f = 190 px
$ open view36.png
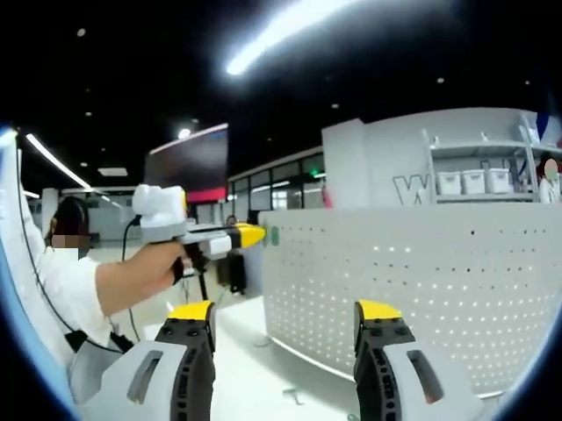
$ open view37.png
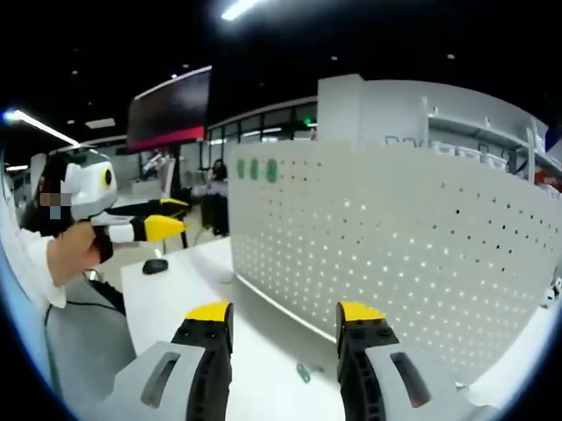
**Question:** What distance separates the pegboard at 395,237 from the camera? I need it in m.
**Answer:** 0.21 metres

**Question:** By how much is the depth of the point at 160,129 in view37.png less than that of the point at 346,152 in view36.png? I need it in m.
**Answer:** 2.05 metres

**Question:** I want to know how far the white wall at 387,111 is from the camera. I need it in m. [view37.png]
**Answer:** 2.08 metres

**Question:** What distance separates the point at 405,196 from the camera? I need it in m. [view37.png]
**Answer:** 0.19 metres

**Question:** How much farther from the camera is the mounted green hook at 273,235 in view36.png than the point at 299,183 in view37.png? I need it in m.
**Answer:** 0.13 metres

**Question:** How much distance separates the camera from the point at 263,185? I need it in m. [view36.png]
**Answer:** 4.89 metres

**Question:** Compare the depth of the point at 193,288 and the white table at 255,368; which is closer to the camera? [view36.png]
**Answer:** The white table at 255,368

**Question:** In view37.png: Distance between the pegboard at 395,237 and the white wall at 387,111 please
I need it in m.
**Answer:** 2.80 metres

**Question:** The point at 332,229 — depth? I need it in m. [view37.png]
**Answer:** 0.28 metres

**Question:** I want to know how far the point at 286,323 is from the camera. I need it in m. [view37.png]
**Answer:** 0.37 metres

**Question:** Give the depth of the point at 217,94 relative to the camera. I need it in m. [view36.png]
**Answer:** 2.01 metres

